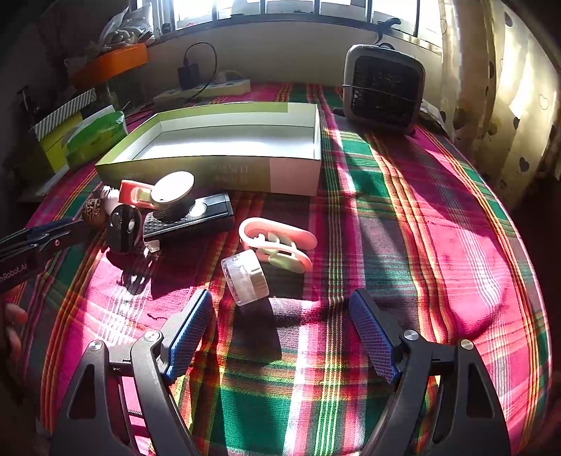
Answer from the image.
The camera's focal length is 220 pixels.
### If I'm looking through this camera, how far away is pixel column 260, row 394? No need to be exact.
It's about 9 cm away.

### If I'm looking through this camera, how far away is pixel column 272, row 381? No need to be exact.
It's about 9 cm away.

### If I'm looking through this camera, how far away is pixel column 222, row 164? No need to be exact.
It's about 16 cm away.

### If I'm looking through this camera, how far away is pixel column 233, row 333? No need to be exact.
It's about 11 cm away.

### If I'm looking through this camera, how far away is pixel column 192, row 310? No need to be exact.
It's about 9 cm away.

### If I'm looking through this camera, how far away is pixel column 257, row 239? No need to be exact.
It's about 13 cm away.

